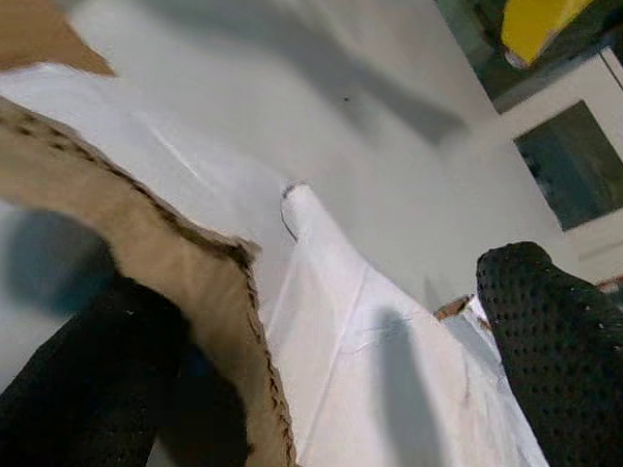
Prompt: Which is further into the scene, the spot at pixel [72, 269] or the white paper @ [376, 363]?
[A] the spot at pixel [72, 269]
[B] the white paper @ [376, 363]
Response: B

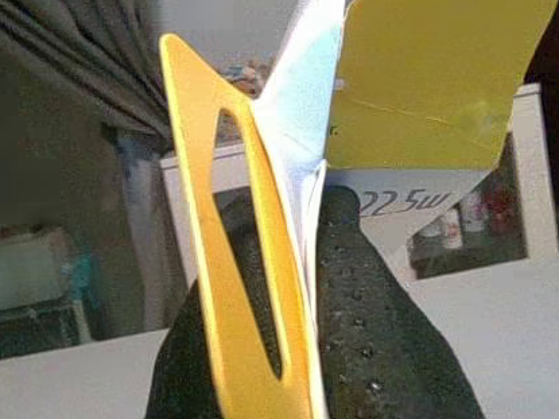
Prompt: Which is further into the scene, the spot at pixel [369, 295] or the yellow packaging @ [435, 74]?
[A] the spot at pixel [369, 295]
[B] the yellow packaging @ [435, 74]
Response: B

